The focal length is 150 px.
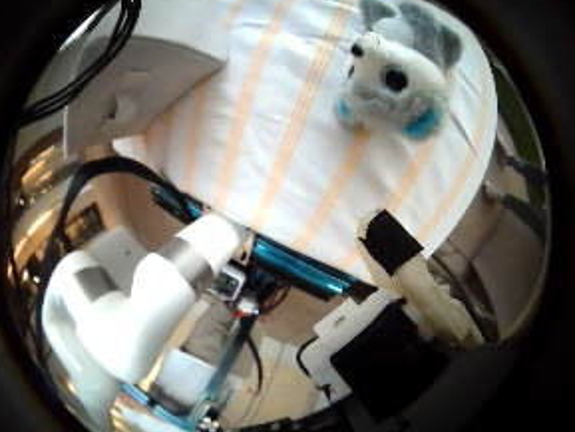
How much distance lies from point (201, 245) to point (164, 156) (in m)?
0.172

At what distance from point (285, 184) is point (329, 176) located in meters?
0.050

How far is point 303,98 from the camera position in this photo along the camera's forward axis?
0.126 metres

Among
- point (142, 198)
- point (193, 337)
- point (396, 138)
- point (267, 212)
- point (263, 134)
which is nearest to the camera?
point (396, 138)

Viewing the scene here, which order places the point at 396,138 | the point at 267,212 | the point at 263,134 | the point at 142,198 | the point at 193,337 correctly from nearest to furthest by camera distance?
the point at 396,138 < the point at 263,134 < the point at 267,212 < the point at 193,337 < the point at 142,198

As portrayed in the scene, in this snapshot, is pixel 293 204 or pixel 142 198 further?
pixel 142 198

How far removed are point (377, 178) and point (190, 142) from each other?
0.242m

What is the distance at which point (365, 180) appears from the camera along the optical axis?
0.482ft

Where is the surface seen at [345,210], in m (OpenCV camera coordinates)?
(0.065, -0.007, 0.167)

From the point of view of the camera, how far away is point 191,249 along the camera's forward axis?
17.9 cm

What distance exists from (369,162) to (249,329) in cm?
75.8

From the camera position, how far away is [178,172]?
208 mm

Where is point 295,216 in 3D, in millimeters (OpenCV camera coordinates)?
(10, 0, 189)

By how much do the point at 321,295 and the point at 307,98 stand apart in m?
0.386

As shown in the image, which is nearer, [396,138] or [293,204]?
[396,138]

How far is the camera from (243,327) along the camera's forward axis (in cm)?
56.6

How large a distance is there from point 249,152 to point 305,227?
0.115 metres

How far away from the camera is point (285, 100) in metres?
0.131

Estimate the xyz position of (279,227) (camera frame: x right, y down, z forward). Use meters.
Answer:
(-0.010, 0.016, 0.204)

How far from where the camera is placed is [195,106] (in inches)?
5.92

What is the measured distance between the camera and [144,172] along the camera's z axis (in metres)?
0.190

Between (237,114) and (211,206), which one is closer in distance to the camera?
(237,114)

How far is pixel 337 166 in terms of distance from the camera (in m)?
0.149
